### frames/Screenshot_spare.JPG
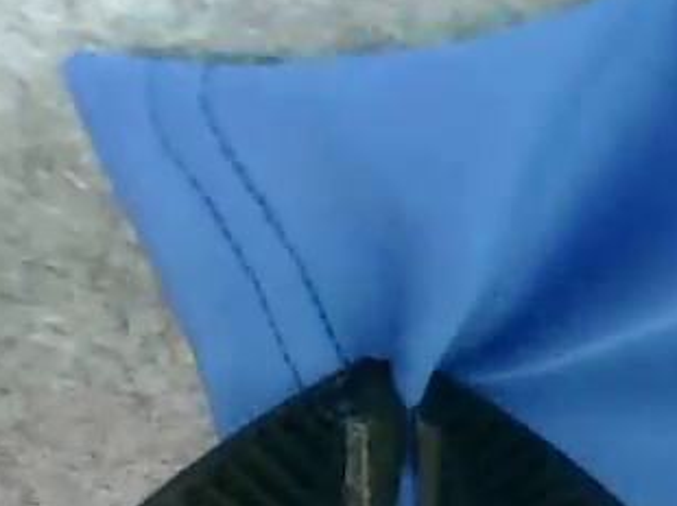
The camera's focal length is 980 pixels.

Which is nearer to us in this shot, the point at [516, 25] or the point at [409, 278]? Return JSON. {"estimate": "point at [516, 25]"}
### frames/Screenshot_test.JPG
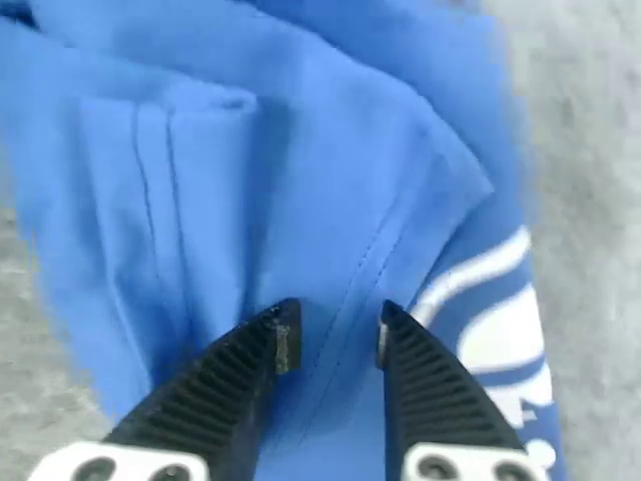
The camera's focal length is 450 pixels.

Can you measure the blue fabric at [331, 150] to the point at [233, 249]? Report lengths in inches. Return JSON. {"estimate_in": 1.4}
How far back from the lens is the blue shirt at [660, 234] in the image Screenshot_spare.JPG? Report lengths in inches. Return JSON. {"estimate_in": 3.7}
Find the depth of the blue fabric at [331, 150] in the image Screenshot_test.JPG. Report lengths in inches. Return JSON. {"estimate_in": 4.7}
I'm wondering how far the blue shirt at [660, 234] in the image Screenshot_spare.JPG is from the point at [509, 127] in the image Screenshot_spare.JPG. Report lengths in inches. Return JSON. {"estimate_in": 0.8}
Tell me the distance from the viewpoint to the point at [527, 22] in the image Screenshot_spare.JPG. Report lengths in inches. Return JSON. {"estimate_in": 3.3}
